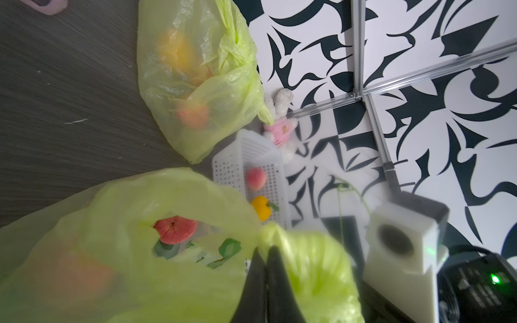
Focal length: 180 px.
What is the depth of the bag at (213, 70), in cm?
29.7
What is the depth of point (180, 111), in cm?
31.6
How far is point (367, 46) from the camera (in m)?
0.604
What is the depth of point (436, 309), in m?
0.115
